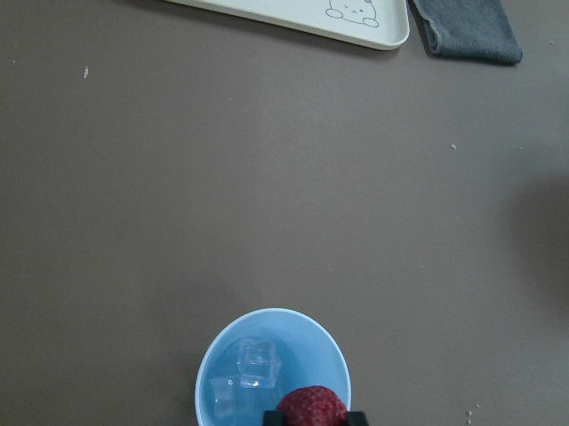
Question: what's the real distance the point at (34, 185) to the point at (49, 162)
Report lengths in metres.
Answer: 0.019 metres

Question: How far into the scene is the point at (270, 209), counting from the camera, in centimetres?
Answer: 32.3 centimetres

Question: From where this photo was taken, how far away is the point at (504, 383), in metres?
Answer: 0.319 metres

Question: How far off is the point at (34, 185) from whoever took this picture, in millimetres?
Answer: 283 millimetres

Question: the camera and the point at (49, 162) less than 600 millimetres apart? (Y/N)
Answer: Y

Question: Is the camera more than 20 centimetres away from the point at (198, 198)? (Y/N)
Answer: Y

